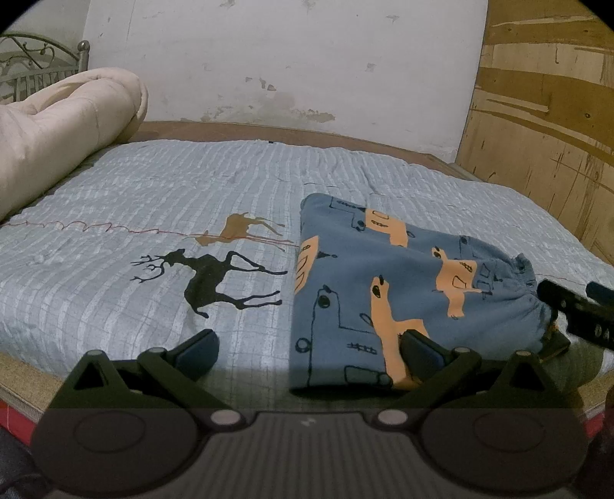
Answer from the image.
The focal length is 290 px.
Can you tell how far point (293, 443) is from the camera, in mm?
50 millimetres
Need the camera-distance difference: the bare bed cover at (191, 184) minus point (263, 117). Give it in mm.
-952 millimetres
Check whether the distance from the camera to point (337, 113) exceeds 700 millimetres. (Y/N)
Y
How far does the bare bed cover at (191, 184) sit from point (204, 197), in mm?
59 millimetres
